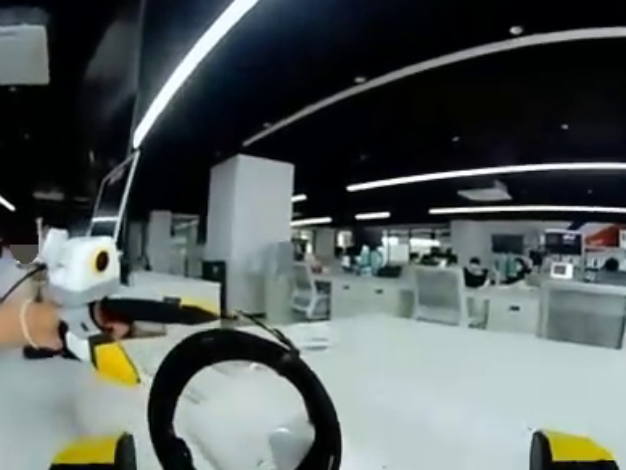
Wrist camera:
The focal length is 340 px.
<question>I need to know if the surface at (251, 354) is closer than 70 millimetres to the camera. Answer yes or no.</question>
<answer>No</answer>
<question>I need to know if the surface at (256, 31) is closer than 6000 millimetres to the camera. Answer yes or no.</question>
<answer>Yes</answer>
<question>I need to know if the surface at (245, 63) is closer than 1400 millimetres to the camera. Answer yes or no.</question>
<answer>No</answer>
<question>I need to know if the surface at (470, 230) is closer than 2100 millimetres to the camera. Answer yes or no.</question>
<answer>No</answer>
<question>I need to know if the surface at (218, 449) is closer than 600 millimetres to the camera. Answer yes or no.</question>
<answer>Yes</answer>
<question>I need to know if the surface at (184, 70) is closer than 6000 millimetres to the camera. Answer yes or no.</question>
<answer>Yes</answer>
